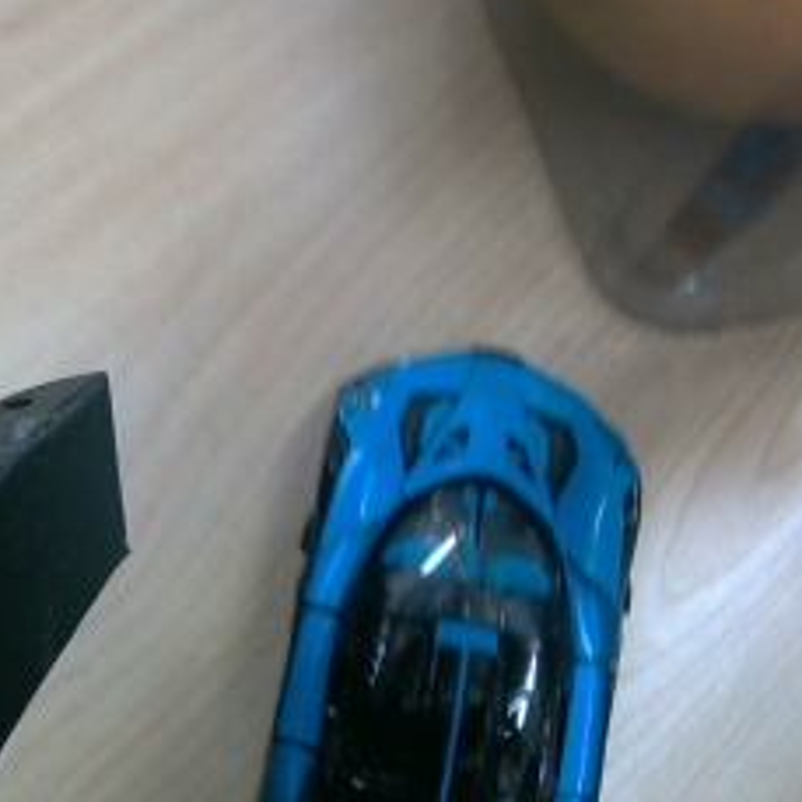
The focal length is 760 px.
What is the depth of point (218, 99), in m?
0.20
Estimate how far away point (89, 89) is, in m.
0.20
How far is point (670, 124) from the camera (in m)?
0.21
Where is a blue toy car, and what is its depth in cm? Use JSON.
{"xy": [460, 593], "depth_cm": 14.5}
